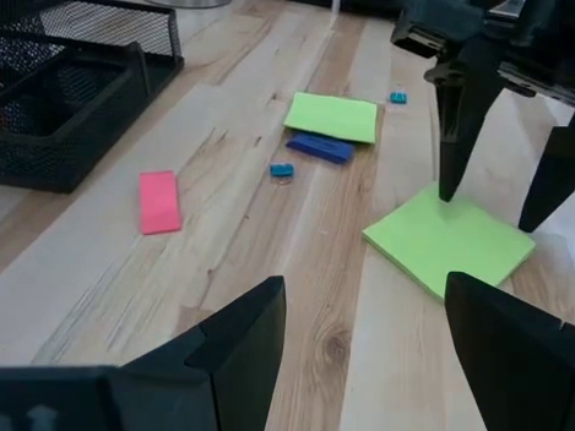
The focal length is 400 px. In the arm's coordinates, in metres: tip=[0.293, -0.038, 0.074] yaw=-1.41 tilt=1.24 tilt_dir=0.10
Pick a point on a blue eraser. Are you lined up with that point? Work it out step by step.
Blue eraser: at (319, 146)
Going straight down, the gripper lands at: (326, 424)
Offset right in the picture: about -0.010 m
Offset up in the picture: about 0.198 m
Picture right, in the arm's axes = (cos(yaw), sin(yaw)) = (cos(-1.41), sin(-1.41)) = (0.160, -0.987)
Picture up, in the arm's axes = (-sin(yaw), cos(yaw)) = (0.987, 0.160)
Move = offset right * picture right + offset up * picture up = -0.010 * (0.160, -0.987) + 0.198 * (0.987, 0.160) = (0.194, 0.042) m
Target = tip + move = (0.293, -0.038) + (0.194, 0.042) = (0.487, 0.004) m
Distance to move = sqrt(0.194^2 + 0.042^2) = 0.198 m
Lined up (within 0.02 m)? 0.198 >= 0.02, so no
